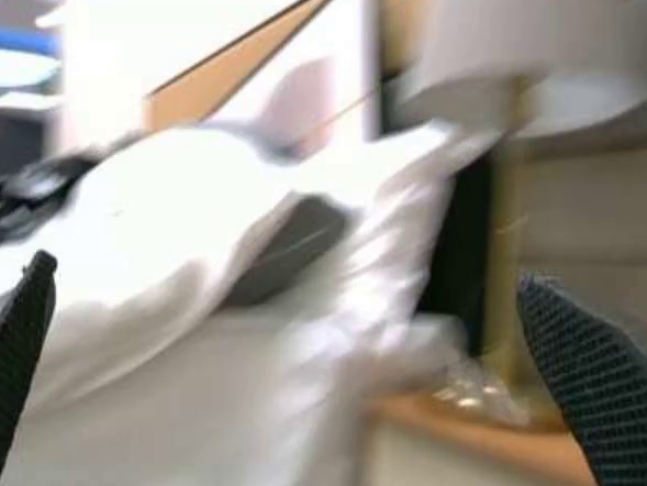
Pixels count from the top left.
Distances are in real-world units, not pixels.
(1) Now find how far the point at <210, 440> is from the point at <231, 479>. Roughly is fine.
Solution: about 5 cm
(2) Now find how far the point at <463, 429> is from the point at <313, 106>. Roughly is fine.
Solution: about 76 cm
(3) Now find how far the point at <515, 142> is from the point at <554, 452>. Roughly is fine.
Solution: about 33 cm
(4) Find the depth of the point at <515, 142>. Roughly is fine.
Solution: about 81 cm
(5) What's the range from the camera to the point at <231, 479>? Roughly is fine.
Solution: about 66 cm
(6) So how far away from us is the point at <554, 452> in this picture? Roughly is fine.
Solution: about 63 cm
